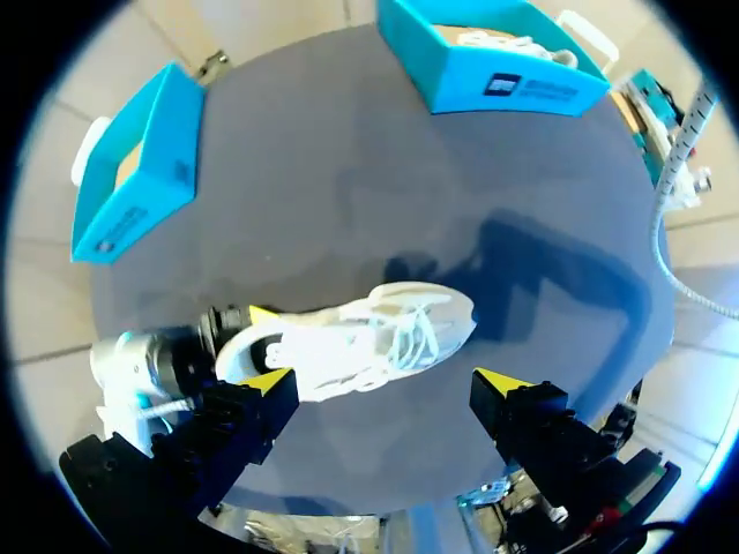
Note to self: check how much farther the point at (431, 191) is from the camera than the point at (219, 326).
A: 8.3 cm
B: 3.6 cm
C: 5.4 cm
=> C: 5.4 cm
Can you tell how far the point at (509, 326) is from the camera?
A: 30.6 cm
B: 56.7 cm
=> A: 30.6 cm
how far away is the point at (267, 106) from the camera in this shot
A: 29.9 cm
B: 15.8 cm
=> A: 29.9 cm
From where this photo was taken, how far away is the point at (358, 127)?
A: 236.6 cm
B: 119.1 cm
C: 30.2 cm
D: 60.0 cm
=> C: 30.2 cm
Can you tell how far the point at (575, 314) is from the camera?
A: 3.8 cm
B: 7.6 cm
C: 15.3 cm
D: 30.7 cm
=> D: 30.7 cm
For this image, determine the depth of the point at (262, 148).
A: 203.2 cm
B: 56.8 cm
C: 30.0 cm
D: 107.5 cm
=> C: 30.0 cm
